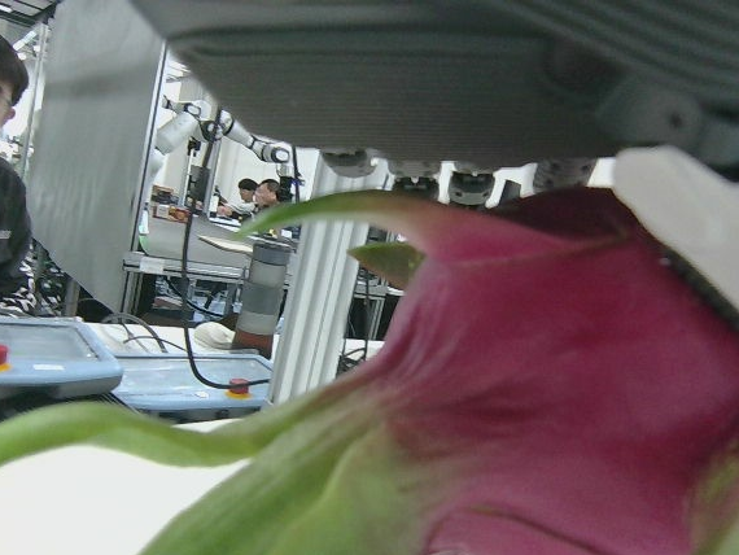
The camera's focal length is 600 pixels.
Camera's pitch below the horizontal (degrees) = 9
